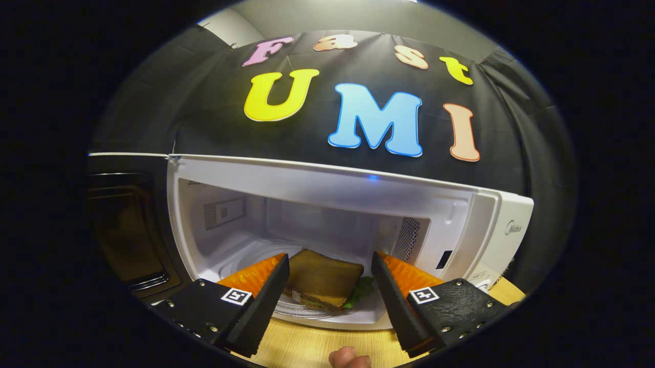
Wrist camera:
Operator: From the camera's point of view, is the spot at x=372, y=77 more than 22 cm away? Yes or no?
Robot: Yes.
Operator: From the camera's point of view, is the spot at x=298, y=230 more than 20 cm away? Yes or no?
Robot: Yes.
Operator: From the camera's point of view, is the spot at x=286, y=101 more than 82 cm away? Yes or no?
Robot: No.
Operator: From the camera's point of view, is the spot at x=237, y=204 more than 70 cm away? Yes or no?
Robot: No.
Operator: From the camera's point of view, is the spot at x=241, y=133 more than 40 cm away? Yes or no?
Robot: Yes.
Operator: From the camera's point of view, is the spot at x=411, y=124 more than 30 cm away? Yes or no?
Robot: Yes.
